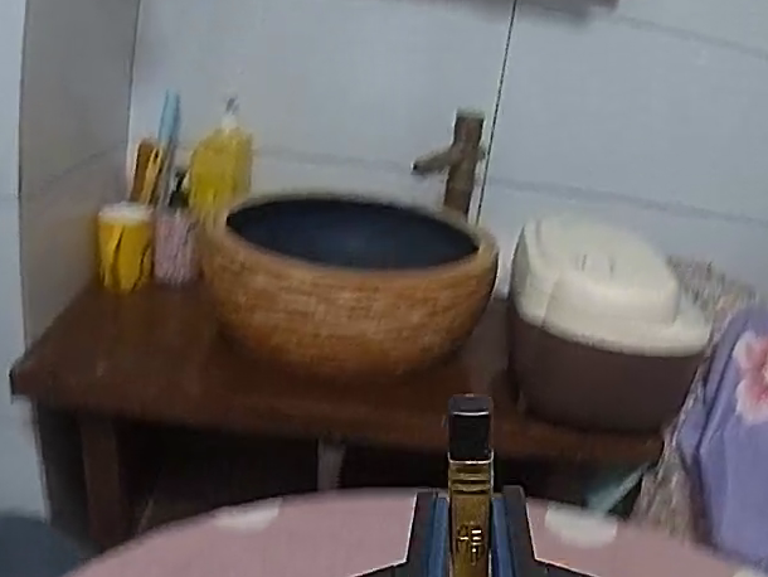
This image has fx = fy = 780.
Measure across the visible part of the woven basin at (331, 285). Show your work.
Physical size ≈ 34.7 cm
Opposite edges: (202, 270), (486, 303)
Size in the image = √((486 - 202)² + (303 - 270)²) = 286 px
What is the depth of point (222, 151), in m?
1.107
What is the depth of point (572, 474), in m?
0.941
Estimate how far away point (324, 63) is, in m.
1.144
